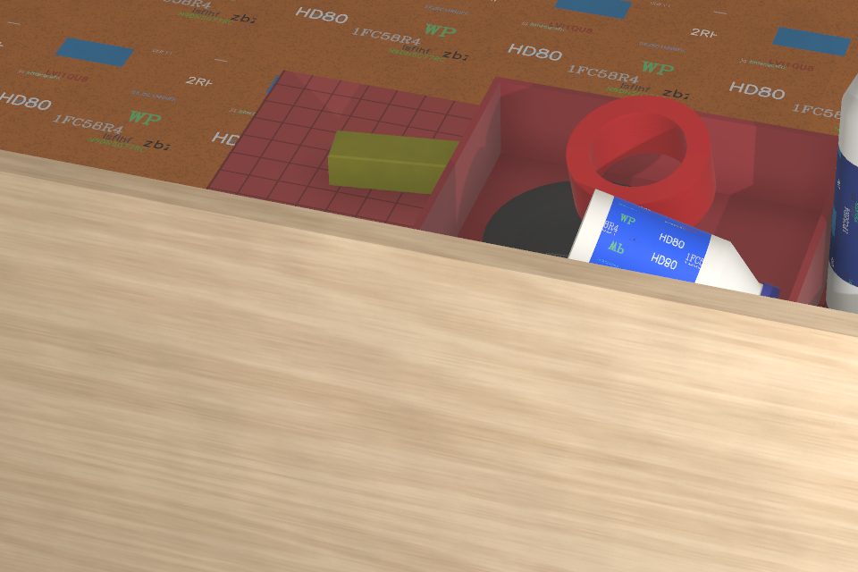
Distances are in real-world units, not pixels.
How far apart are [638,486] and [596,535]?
0.054m

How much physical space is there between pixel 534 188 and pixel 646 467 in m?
0.689

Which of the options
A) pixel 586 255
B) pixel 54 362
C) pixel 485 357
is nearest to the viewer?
pixel 485 357

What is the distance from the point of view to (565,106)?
240.9 centimetres

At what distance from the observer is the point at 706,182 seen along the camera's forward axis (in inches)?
89.46

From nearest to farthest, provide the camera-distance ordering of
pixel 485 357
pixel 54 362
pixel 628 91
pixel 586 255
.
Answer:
pixel 485 357 < pixel 54 362 < pixel 586 255 < pixel 628 91

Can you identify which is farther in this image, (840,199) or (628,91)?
(628,91)

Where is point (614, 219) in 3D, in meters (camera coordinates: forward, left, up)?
(2.204, -0.138, 0.049)

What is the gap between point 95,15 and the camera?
4320 mm

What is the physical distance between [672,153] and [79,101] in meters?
1.954

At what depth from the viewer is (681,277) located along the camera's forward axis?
2.198 meters

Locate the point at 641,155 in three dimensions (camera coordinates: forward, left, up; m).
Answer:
(2.415, -0.173, 0.106)

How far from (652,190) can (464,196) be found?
0.613 ft

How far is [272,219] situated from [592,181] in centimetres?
56.9

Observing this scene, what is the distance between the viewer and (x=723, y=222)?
7.812 ft

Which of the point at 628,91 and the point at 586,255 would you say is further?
the point at 628,91

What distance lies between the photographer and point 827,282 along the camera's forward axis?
7.549 feet

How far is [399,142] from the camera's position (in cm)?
242.7

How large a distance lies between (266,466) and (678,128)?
568mm

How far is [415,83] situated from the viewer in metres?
4.168

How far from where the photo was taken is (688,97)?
412.7 cm

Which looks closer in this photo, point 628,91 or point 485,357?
point 485,357

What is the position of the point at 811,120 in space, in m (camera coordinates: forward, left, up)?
(4.080, -0.527, 0.228)
